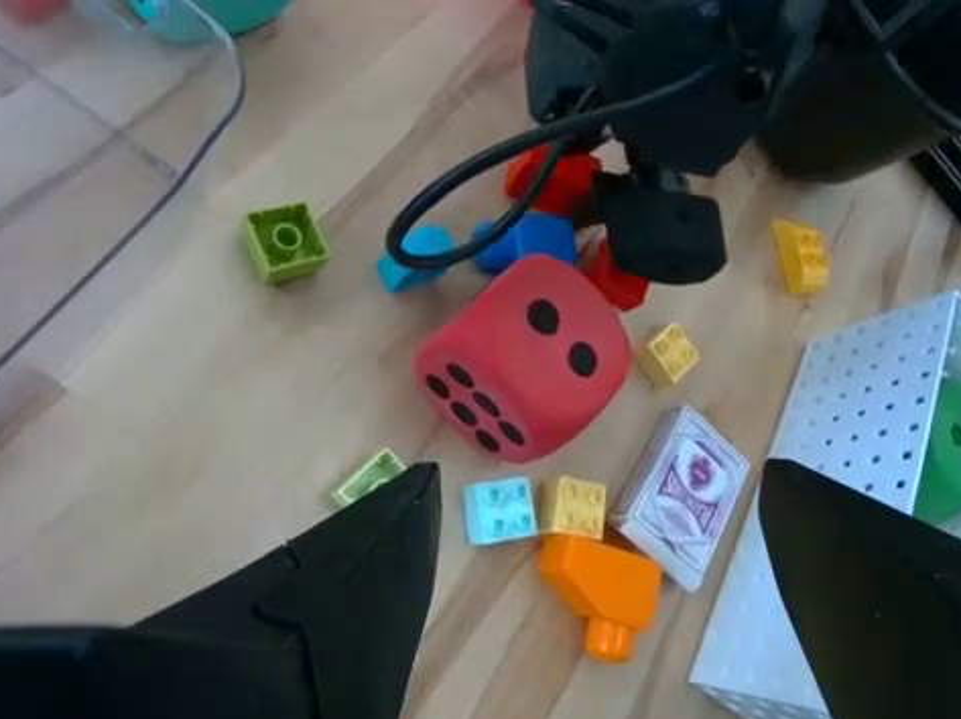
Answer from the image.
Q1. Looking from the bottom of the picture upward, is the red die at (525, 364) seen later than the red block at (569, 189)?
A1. No

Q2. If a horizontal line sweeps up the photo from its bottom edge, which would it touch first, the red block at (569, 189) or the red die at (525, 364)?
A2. The red die

